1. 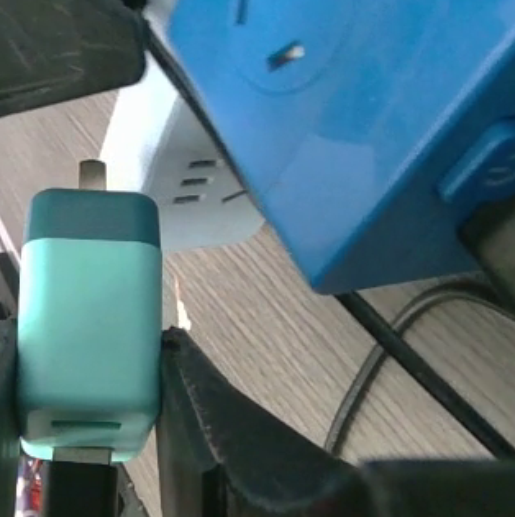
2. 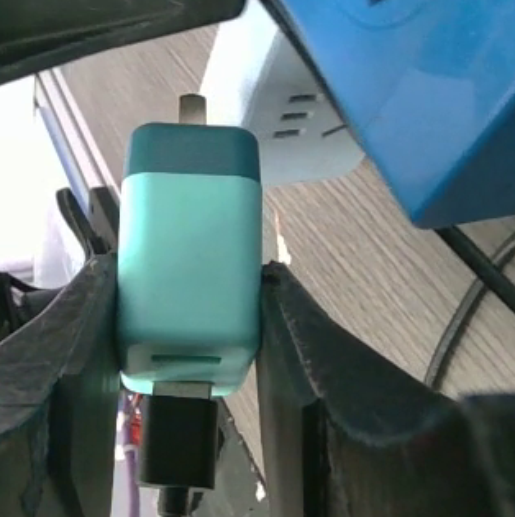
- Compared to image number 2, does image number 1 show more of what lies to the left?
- no
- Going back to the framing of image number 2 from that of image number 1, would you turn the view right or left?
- left
